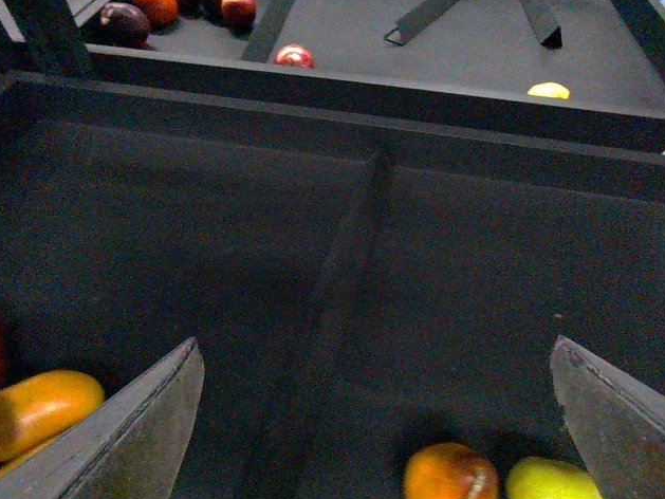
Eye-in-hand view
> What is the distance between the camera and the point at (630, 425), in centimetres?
The point at (630, 425) sits about 7.5 centimetres away.
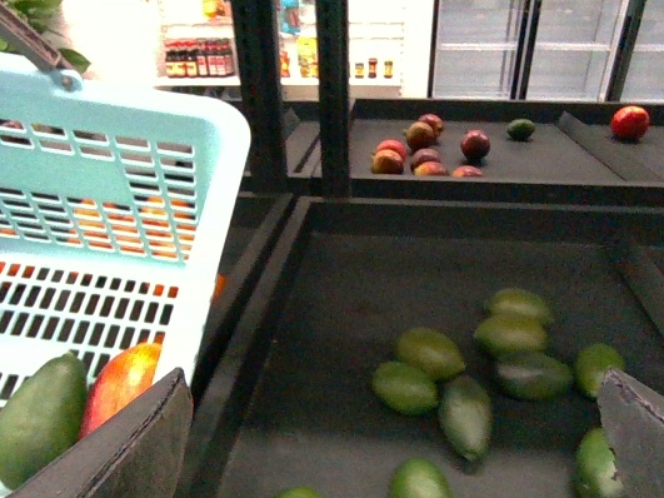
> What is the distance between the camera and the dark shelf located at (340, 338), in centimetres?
The dark shelf located at (340, 338) sits about 68.2 centimetres away.
